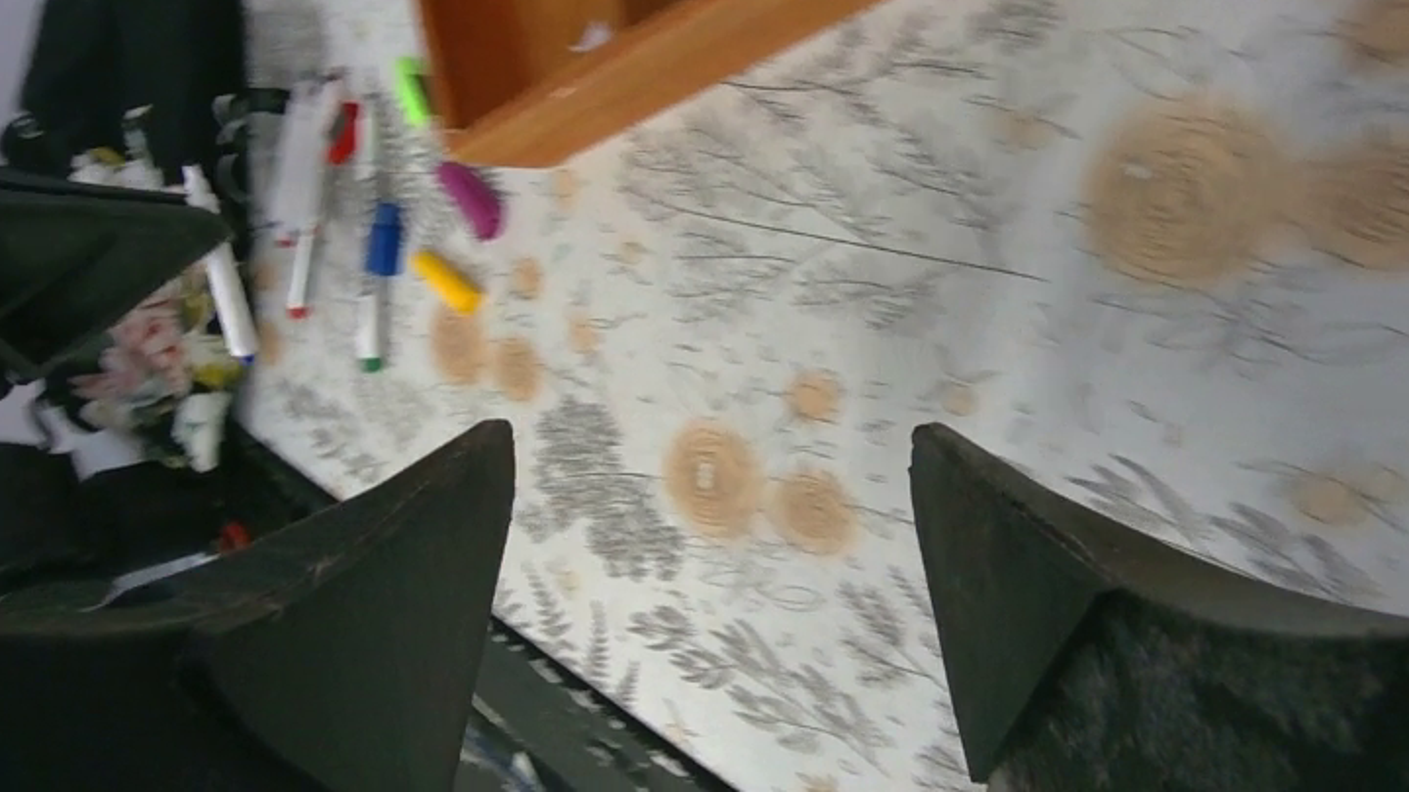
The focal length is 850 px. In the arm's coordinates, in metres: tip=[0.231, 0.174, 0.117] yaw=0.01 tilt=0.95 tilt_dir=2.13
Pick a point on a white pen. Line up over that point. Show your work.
White pen: at (239, 341)
Going straight down, the gripper lands at: (957, 354)
Error right in the picture: about -0.374 m
Error up in the picture: about -0.022 m
Picture right, in the arm's axes = (cos(yaw), sin(yaw)) = (cos(0.01), sin(0.01)) = (1.000, 0.010)
Picture up, in the arm's axes = (-sin(yaw), cos(yaw)) = (-0.010, 1.000)
Move = error right * picture right + error up * picture up = -0.374 * (1.000, 0.010) + (-0.022) * (-0.010, 1.000) = (-0.374, -0.026) m
Target = tip + move = (0.231, 0.174) + (-0.374, -0.026) = (-0.143, 0.148) m
Length of the move = sqrt((-0.374)^2 + (-0.026)^2) = 0.375 m
Lined up to begin with (within 0.02 m)? 0.375 >= 0.02, so no
